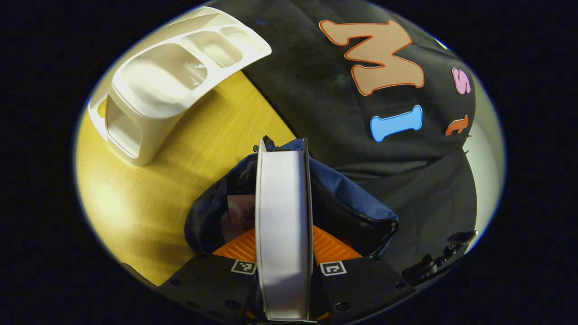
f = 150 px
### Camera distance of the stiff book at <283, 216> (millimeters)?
92

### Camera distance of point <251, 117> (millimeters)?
377

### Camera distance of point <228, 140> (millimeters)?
285

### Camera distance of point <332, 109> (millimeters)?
447

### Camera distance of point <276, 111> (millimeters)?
511

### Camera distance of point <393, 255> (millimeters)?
672

